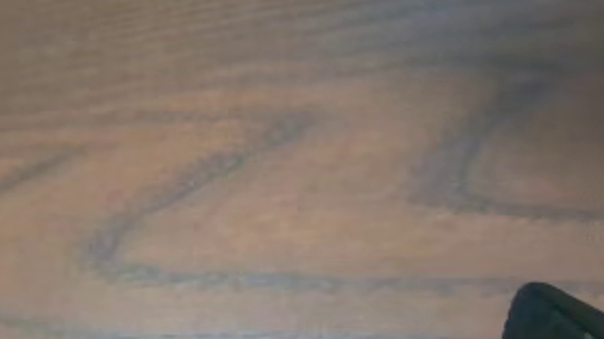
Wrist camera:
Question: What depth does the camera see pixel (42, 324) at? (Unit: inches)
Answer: 11.4

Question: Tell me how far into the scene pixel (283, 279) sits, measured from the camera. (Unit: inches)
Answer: 10.8

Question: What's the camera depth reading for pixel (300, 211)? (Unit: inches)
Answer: 10.9

